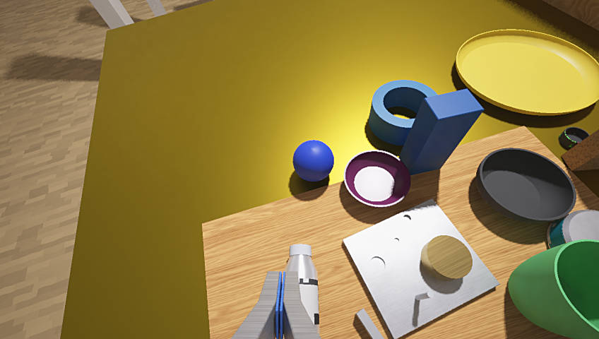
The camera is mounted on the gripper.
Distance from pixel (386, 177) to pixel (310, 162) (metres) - 0.130m
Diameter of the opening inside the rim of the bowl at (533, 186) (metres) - 0.107m
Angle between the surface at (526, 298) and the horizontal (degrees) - 84°
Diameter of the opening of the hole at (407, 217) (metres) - 0.011m
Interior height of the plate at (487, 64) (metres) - 0.019m
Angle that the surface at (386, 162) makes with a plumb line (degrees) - 42°
